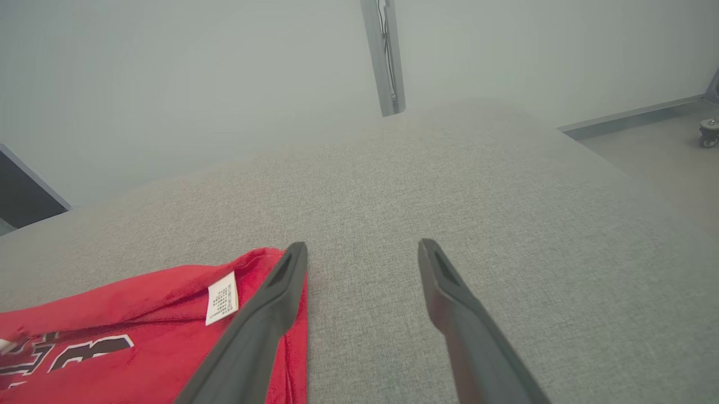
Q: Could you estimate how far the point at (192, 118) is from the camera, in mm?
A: 684 mm
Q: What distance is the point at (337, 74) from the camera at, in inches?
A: 25.7 in
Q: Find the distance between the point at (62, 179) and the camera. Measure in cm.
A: 75.3 cm
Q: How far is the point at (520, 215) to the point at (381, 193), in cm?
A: 12.5 cm
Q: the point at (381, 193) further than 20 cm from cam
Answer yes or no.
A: yes
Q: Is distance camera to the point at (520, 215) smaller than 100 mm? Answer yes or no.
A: no
